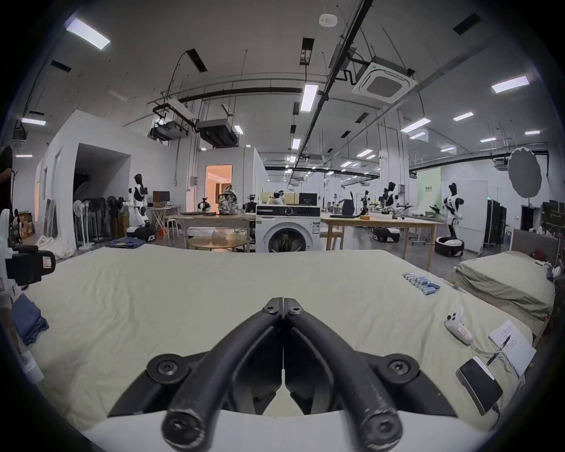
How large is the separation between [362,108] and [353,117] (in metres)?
0.983

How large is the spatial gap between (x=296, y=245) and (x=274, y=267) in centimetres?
87.7

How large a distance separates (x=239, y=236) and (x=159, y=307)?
1.725m

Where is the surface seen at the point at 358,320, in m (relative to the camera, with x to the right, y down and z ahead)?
(0.209, 0.259, 0.384)

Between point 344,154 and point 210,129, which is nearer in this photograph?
point 210,129

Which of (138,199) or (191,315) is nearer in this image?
(191,315)

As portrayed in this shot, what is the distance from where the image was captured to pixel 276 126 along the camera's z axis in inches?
319.36

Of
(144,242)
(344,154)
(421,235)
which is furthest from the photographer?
(344,154)

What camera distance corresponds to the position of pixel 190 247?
5.776 ft

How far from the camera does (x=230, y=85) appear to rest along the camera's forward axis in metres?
4.241

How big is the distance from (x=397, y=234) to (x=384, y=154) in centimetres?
396.8

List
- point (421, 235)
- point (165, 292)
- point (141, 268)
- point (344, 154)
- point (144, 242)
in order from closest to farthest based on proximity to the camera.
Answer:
point (165, 292) → point (141, 268) → point (144, 242) → point (421, 235) → point (344, 154)

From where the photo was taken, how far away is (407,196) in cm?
542.3

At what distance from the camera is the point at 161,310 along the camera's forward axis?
1.212ft

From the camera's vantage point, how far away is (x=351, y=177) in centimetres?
806.6

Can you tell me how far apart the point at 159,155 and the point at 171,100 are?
2.506 m

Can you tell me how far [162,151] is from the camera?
4.691 m

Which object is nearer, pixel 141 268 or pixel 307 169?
pixel 141 268

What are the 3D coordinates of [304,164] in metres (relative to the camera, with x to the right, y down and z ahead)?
(1.211, -3.353, 8.620)

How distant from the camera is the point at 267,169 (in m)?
8.674

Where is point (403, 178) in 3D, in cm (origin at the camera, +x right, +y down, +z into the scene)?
(488.5, -190.6, 544.7)

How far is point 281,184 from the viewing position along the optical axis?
28.554ft

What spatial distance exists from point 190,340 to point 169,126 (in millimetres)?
6272
